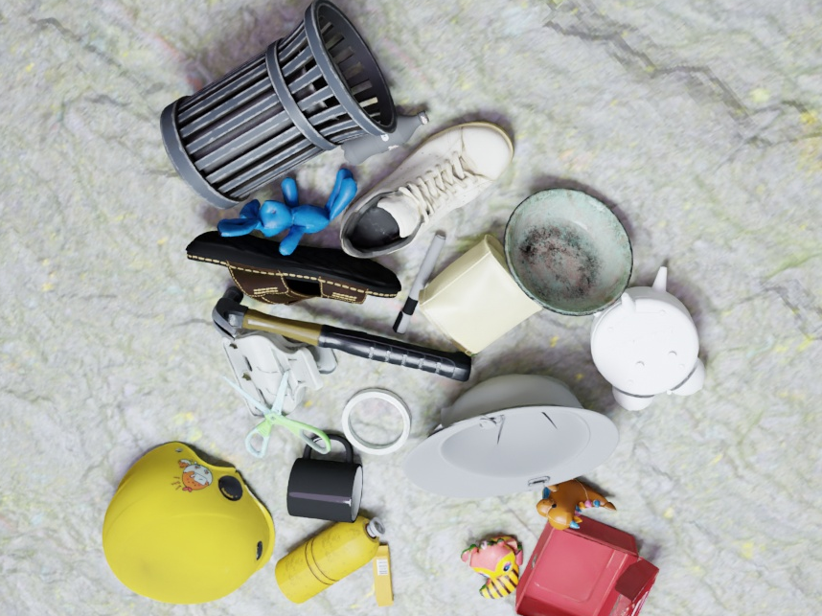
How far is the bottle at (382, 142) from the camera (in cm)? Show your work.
Edges: (344, 158), (427, 116)
Actual size parallel to the image plane ~ 11.1 cm
Apparent size = sqrt((427 - 344)**2 + (158 - 116)**2) = 93 px
Focal length ~ 880 px
Distance from the camera = focal length * actual size / apparent size = 880 * 11.1 / 93 = 105.0 cm
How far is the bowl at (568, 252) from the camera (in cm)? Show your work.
Edges: (504, 253), (633, 253)
Actual size parallel to the image plane ~ 15.1 cm
Apparent size = 633 - 504 = 129 px
Distance from the camera = focal length * actual size / apparent size = 880 * 15.1 / 129 = 103.0 cm
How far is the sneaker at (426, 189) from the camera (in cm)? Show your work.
Edges: (352, 255), (500, 127)
Actual size parallel to the image plane ~ 23.0 cm
Apparent size = sqrt((500 - 352)**2 + (255 - 127)**2) = 196 px
Distance from the camera = focal length * actual size / apparent size = 880 * 23.0 / 196 = 103.3 cm
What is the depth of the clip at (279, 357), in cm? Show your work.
Edges: (223, 337), (334, 369)
Actual size parallel to the image plane ~ 15.3 cm
Apparent size = sqrt((334 - 223)**2 + (369 - 337)**2) = 116 px
Distance from the camera = focal length * actual size / apparent size = 880 * 15.3 / 116 = 116.1 cm
